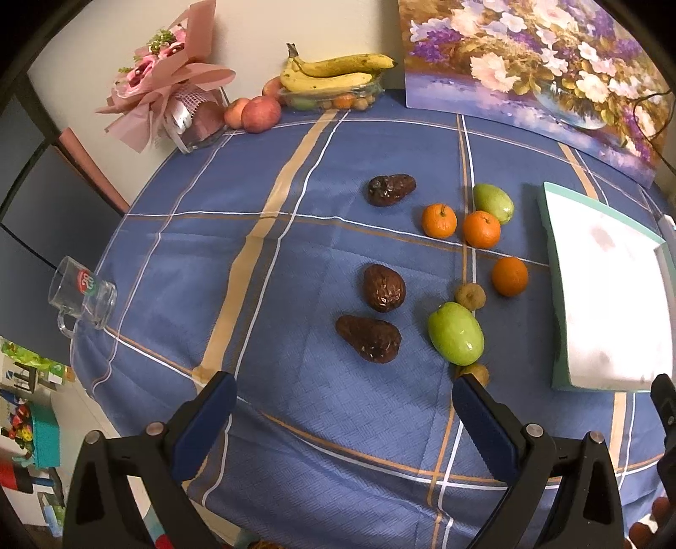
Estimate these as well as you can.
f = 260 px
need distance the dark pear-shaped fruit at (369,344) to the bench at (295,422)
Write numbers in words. Ninety millimetres.
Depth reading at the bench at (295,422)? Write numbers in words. One hundred ninety-three millimetres.
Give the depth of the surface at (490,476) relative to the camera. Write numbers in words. One hundred forty-five millimetres.
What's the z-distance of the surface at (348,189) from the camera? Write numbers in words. Two hundred eighty-four millimetres.
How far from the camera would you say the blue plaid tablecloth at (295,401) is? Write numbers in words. Two hundred one millimetres.
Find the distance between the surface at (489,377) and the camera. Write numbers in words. One hundred eighty millimetres.
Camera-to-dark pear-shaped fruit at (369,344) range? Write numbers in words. One hundred ninety millimetres.
